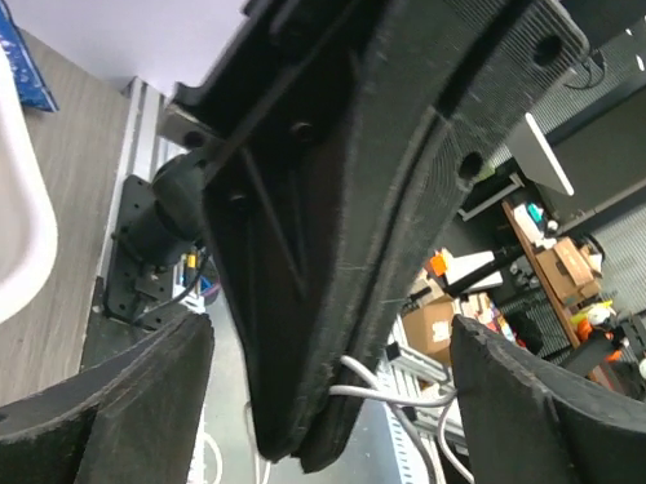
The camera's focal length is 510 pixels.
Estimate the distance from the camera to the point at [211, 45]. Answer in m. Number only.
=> 0.722
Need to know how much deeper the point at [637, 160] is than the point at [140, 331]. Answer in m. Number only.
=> 3.855
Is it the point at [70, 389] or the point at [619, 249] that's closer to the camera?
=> point at [70, 389]
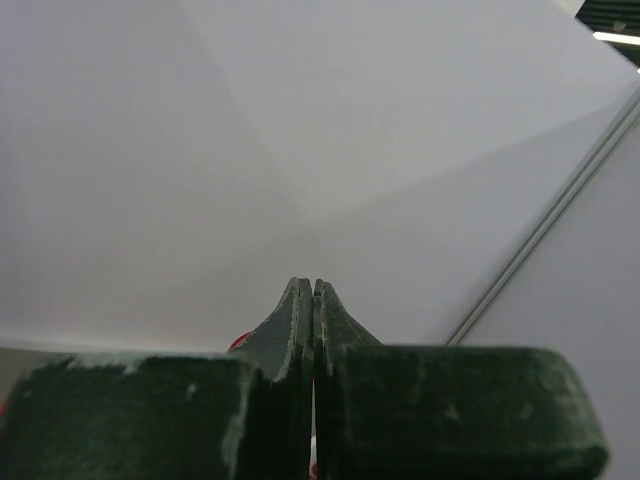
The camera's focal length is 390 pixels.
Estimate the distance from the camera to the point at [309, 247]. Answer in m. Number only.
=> 0.819
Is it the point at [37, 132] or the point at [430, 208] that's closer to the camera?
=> point at [37, 132]
